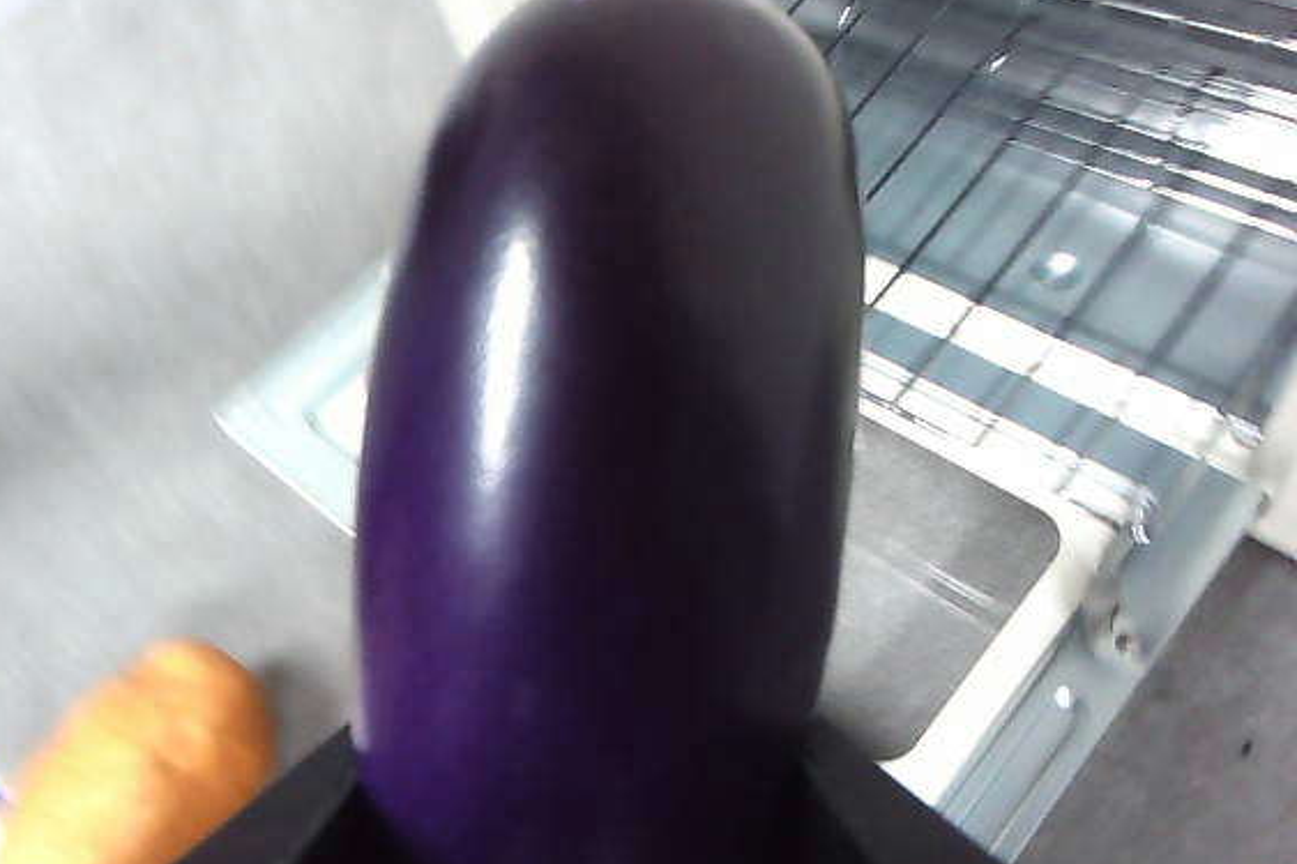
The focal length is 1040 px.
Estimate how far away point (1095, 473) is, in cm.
32.1
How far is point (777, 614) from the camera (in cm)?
8.6
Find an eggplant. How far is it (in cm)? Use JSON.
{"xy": [613, 411], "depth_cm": 7.7}
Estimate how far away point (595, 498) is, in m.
0.078
